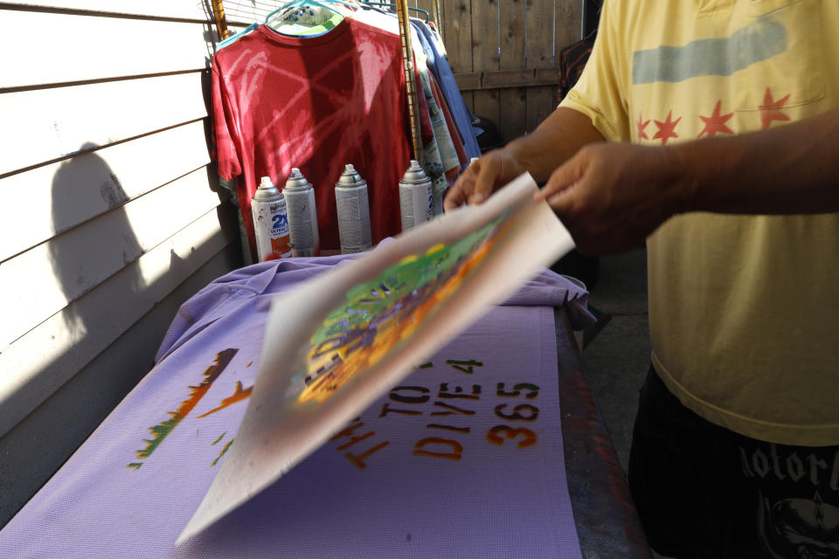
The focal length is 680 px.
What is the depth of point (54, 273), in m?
1.10
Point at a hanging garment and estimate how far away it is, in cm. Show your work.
Position in the image: (315, 118)
Edge pixels: (212, 71), (410, 158)
Apparent span = √((410 − 212)² + (158 − 71)²) = 216 px
Real span ≈ 52.7 cm
Depth = focal length × real span / apparent span = 680 × 52.7 / 216 = 165.9 cm
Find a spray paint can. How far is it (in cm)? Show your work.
Position in the image: (301, 215)
Edge pixels: (295, 167), (307, 255)
Apparent span = √((307 − 295)² + (255 − 167)²) = 89 px
Real span ≈ 18.9 cm
Depth = focal length × real span / apparent span = 680 × 18.9 / 89 = 144.4 cm
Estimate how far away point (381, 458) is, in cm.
78.9
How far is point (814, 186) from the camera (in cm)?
65.4
